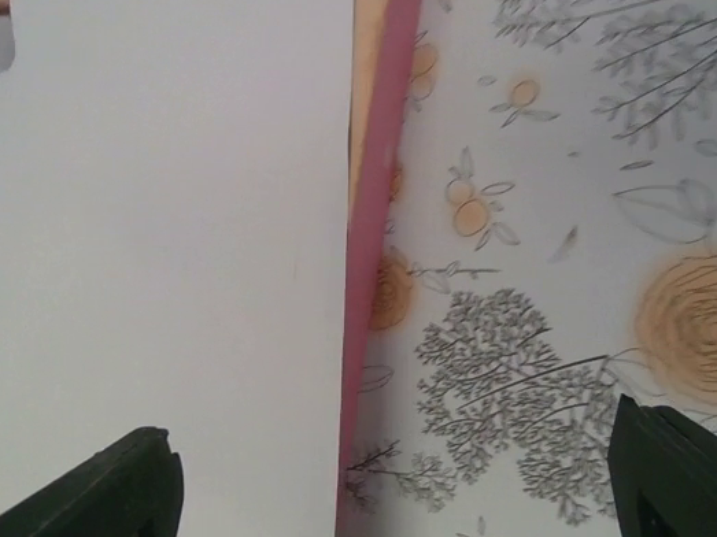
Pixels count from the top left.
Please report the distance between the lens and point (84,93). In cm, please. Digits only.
30.4
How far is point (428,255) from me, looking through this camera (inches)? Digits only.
7.8
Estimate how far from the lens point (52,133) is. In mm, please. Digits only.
317
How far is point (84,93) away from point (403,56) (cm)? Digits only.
18.6
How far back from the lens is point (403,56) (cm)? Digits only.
20.5
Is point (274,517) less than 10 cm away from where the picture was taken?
no
